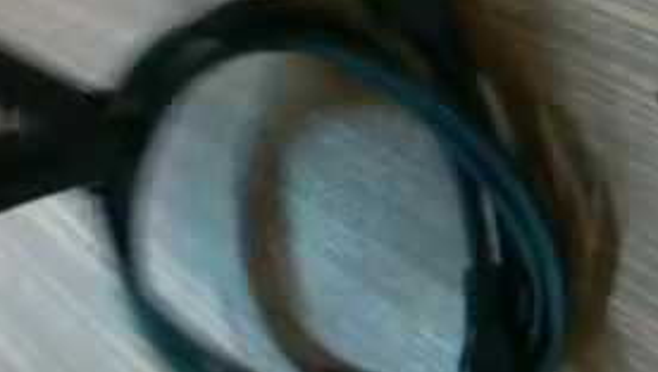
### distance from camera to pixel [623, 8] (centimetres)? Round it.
roughly 15 centimetres

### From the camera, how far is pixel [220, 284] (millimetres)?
roughly 240 millimetres

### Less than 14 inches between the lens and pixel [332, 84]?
yes

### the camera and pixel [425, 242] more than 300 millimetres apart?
no

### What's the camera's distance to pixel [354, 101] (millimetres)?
roughly 195 millimetres

